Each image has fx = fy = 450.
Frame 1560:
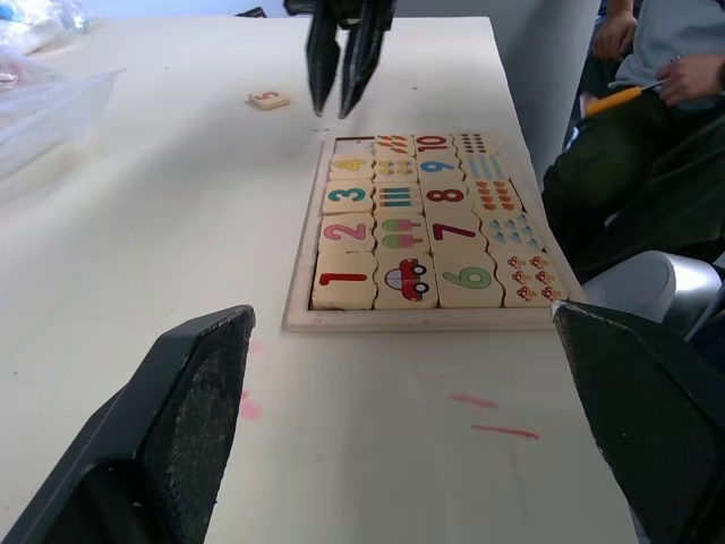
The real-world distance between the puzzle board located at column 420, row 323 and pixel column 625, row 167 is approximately 89 centimetres.
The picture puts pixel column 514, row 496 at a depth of 13 centimetres.
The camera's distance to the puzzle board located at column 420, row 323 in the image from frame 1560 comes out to 19 centimetres.
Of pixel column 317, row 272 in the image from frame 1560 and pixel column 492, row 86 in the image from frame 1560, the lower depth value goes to pixel column 317, row 272 in the image from frame 1560.
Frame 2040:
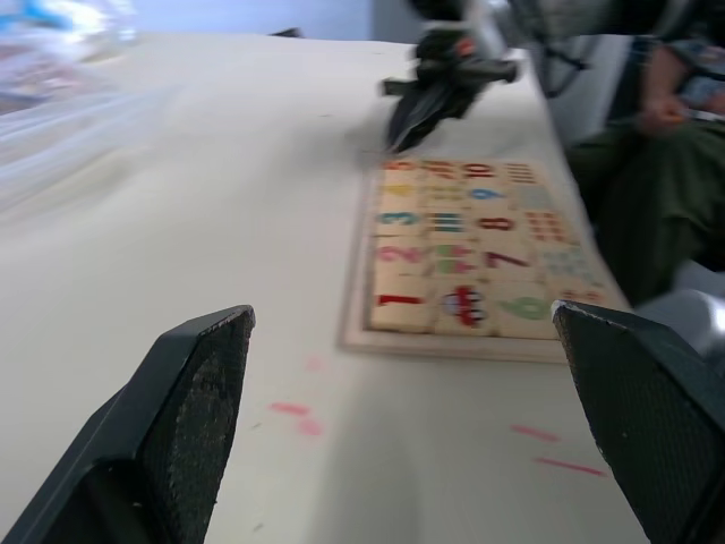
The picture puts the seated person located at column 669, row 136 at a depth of 87 centimetres.
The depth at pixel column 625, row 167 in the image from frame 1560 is 88 centimetres.
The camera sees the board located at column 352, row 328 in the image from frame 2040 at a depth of 20 centimetres.
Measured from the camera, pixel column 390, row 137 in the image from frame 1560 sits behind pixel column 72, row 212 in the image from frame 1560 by 6 centimetres.
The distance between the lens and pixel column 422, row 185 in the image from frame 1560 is 27 centimetres.
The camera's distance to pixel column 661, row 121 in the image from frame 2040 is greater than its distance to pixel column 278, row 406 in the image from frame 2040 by 76 centimetres.
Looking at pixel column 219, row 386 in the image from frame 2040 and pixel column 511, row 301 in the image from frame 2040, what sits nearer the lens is pixel column 219, row 386 in the image from frame 2040.
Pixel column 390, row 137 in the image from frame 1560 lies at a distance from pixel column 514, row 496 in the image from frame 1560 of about 25 centimetres.
